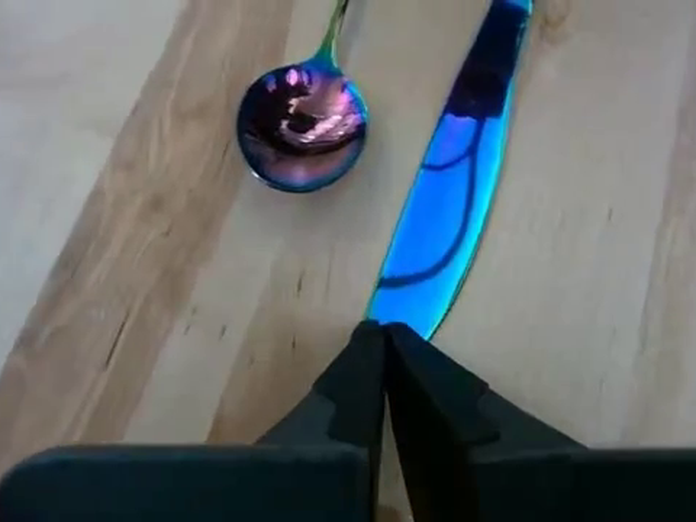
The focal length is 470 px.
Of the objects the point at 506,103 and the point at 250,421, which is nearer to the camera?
the point at 250,421

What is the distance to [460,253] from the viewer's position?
0.11m

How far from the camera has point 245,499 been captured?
0.04 m

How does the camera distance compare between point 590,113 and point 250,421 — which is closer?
point 250,421

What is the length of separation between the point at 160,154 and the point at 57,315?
42 millimetres

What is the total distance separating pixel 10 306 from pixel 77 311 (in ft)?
0.04

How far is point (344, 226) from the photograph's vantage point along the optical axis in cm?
11.1

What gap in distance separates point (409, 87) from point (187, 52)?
0.06 metres

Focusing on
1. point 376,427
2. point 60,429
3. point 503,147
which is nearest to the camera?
point 376,427

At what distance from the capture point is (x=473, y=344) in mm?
110

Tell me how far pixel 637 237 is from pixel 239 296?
0.10 meters

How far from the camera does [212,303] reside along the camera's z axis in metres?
0.10

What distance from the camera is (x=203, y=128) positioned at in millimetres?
110

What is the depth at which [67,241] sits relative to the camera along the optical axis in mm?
101

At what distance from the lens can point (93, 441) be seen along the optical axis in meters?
0.10

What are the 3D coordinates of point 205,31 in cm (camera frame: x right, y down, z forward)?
(-3.5, -5.6, 11.4)

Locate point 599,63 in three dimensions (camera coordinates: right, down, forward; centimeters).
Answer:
(6.8, -5.4, 12.8)

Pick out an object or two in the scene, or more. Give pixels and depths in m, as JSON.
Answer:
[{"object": "iridescent blue knife", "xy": [456, 203], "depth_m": 0.115}]
